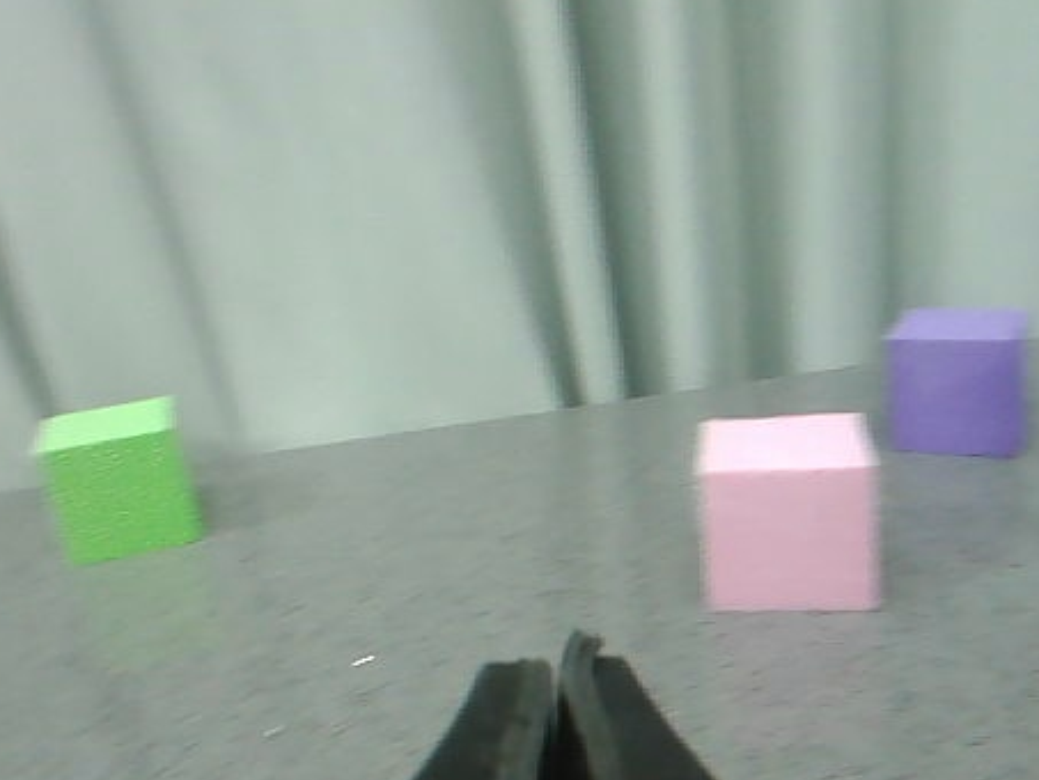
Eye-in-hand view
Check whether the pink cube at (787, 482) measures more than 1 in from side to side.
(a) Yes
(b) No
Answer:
a
